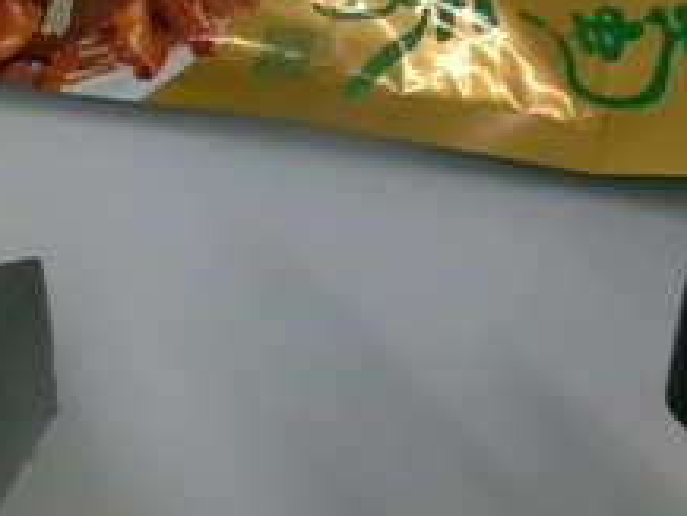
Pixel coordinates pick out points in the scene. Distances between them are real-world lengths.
how far apart pixel (223,20) and pixel (520,330)

Roughly 10.3 centimeters.

how far away is pixel (74,204) from the camera in this shot

Pixel (74,204) sits about 16.2 centimeters away.

how far apart pixel (603,235) and pixel (134,33)

Looks like 12.2 centimeters.

What distance separates pixel (520,330) from the camera?

The camera is 13.9 centimeters from pixel (520,330).

Camera-to-pixel (223,20) range?

I'd estimate 16.9 centimeters.

